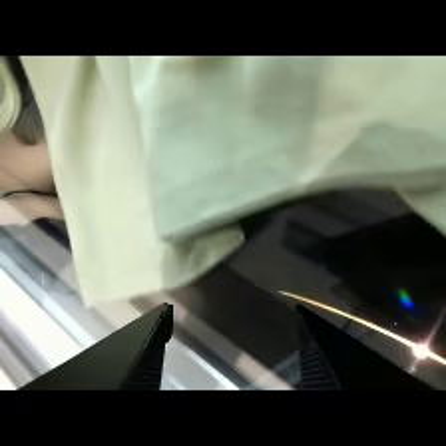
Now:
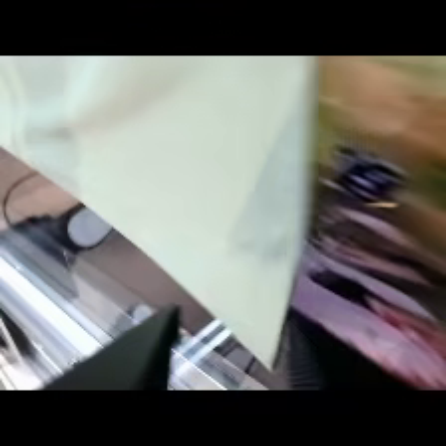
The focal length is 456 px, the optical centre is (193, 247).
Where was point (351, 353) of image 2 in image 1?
on the gripper
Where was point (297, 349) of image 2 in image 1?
on the gripper
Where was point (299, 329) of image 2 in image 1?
on the gripper
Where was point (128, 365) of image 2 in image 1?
on the gripper
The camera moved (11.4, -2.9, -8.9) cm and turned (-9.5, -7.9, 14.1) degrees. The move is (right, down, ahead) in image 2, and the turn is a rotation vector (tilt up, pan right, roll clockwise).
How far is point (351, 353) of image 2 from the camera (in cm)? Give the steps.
In image 1: it moves with the camera, so can't triangulate
Estimated depth ≈ 12.3 cm
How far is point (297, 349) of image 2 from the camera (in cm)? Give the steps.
In image 1: it moves with the camera, so can't triangulate
Estimated depth ≈ 14.1 cm
